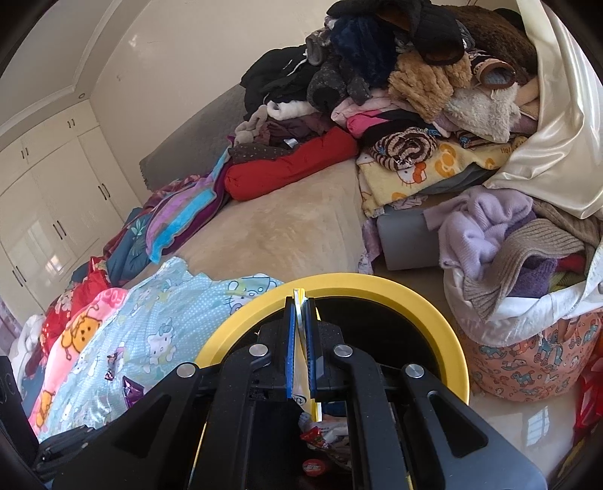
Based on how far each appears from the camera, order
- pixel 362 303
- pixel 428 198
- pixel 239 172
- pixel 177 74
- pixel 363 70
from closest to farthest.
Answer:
1. pixel 362 303
2. pixel 363 70
3. pixel 428 198
4. pixel 239 172
5. pixel 177 74

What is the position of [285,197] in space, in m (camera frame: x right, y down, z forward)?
(-0.043, -0.152, 0.692)

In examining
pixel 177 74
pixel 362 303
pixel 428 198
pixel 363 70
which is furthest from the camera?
pixel 177 74

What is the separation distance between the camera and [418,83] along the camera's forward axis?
45.5cm

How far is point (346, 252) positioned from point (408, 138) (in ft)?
1.302

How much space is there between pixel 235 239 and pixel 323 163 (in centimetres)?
40.4

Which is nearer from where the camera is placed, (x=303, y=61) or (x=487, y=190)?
(x=487, y=190)

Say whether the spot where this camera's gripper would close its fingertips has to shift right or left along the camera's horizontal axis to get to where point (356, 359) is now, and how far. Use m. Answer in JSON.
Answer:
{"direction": "right", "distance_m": 0.020}

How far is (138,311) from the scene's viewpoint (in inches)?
19.13

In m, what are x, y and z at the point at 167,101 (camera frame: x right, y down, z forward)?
(-1.249, -1.383, 1.595)

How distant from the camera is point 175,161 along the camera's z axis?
5.642ft

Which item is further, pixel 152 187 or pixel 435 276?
pixel 152 187

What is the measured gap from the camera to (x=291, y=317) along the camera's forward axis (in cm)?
10.4

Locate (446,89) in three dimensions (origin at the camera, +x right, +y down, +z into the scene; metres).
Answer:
(0.396, -0.426, 0.418)

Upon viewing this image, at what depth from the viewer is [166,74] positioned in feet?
4.591

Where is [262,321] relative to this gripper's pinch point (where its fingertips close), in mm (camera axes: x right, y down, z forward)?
(-47, 55, 147)

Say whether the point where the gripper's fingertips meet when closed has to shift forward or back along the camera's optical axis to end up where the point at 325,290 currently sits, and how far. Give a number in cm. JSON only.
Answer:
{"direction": "forward", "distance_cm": 13.8}

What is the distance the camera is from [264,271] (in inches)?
16.83

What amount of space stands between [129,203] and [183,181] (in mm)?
1916

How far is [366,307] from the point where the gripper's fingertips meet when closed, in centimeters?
14.3

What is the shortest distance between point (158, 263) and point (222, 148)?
1.108m

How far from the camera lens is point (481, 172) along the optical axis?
51.1 centimetres

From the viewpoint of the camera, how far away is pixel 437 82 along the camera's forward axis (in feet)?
1.367

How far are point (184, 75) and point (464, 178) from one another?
7.052 feet

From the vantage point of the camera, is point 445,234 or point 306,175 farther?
point 306,175

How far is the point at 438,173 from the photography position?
1.936 ft

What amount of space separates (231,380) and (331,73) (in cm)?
84.8
